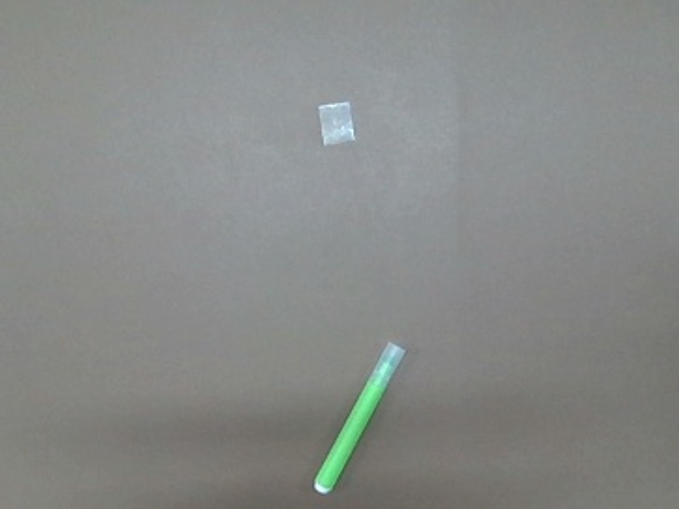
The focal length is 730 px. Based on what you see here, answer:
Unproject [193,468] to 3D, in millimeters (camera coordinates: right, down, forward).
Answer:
(-118, 173, 568)

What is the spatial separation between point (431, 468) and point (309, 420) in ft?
0.34

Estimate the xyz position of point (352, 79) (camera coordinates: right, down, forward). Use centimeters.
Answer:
(0.9, -13.1, 56.6)

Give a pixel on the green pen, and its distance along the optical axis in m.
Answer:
[358,421], 0.555 m

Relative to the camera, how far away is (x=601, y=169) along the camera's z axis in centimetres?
56.9

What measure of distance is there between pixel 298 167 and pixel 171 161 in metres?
0.10

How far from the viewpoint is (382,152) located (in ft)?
1.86

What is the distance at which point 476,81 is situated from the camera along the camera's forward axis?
1.860ft

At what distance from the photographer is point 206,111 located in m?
0.56

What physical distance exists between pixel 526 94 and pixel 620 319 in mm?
186

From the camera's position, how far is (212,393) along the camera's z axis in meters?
0.57

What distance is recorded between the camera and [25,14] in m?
0.56

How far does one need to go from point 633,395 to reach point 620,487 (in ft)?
0.25

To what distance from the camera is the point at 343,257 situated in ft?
1.86

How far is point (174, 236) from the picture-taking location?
56.6 centimetres
